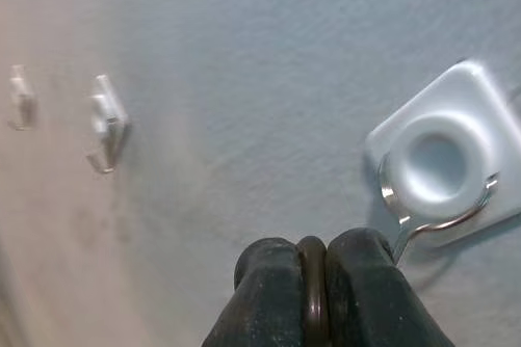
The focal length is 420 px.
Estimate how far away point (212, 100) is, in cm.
18.7
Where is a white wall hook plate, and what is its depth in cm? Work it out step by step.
Pixel: (457, 137)
Opposite edges: (411, 100), (495, 222)
Span in the image = √((495 - 411)² + (222 - 100)²) = 148 px
True span ≈ 4.0 cm
Depth = focal length × true span / span in the image = 420 × 4.0 / 148 = 11.4 cm
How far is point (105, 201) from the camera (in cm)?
32.4
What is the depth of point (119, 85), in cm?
25.0
